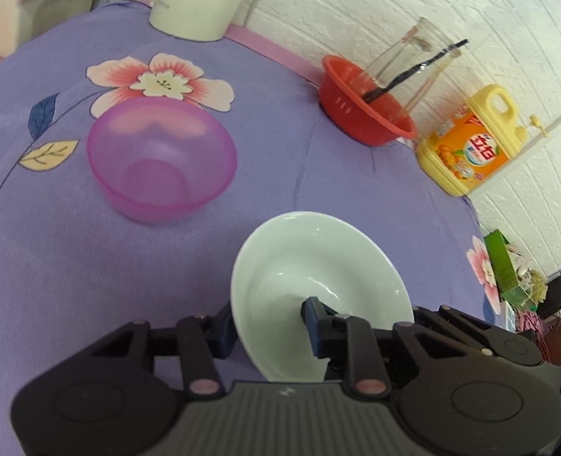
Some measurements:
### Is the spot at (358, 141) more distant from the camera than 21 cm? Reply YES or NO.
YES

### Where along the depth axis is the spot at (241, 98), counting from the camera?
30.4 cm

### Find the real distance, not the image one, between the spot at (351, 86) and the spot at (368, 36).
14.8 cm

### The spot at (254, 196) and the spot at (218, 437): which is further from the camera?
The spot at (254, 196)

